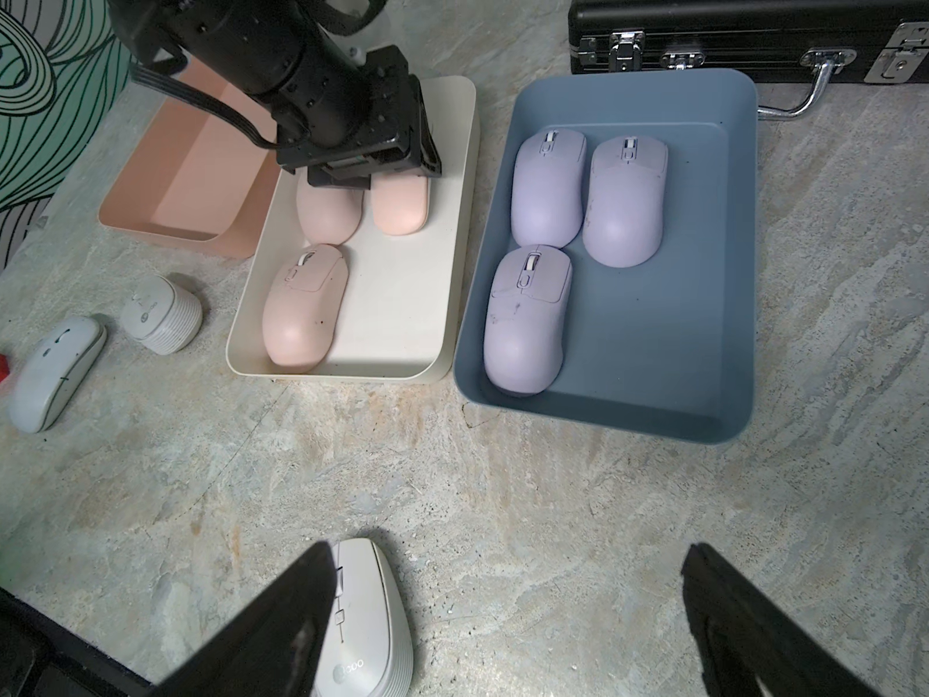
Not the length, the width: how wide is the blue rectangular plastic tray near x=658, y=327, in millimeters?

Roughly 192mm

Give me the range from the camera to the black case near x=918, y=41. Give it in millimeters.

Roughly 275mm

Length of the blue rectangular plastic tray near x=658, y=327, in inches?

Roughly 10.6in

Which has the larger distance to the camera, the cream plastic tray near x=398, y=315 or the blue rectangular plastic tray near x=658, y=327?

The cream plastic tray

